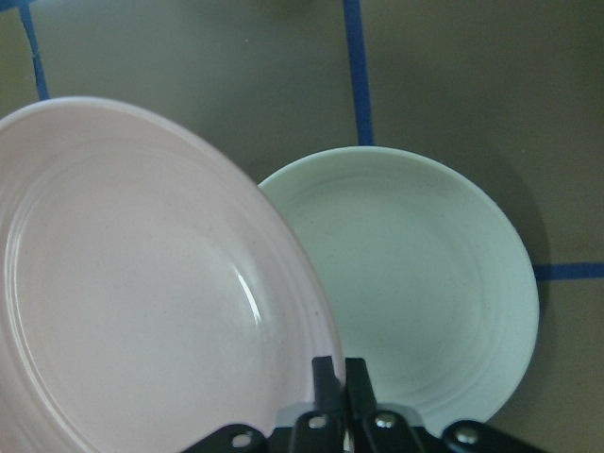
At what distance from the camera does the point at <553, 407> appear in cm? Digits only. 27.6
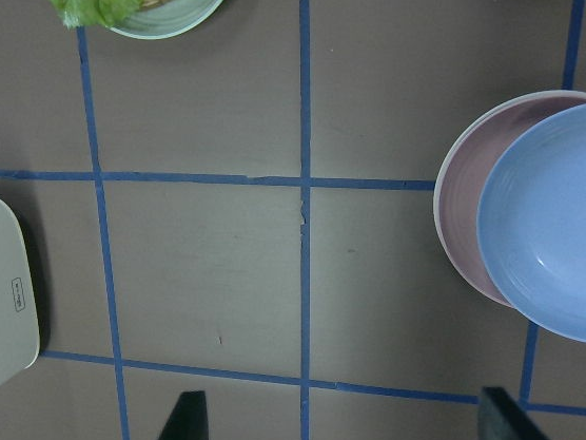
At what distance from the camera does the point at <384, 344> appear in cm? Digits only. 54.2
